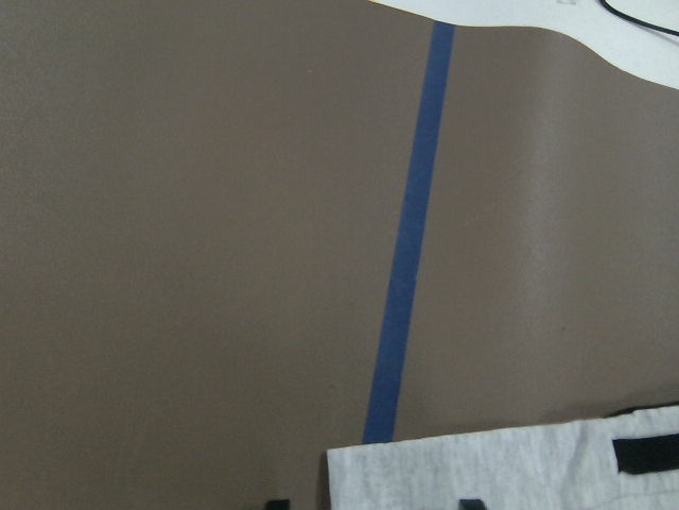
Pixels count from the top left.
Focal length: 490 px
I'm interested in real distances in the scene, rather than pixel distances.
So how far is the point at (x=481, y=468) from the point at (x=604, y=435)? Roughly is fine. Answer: 47 millimeters
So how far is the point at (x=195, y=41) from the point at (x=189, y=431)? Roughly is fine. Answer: 157 millimeters
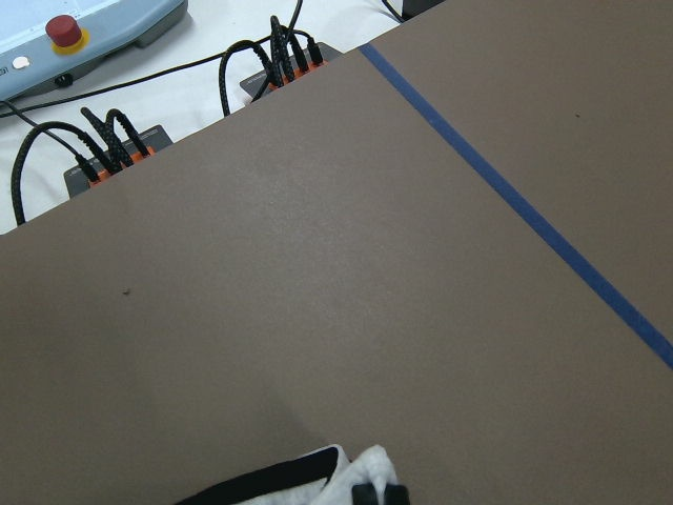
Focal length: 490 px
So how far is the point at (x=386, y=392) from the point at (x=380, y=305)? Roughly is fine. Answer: 46 millimeters
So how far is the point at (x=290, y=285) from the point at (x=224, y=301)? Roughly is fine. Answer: 37 millimeters
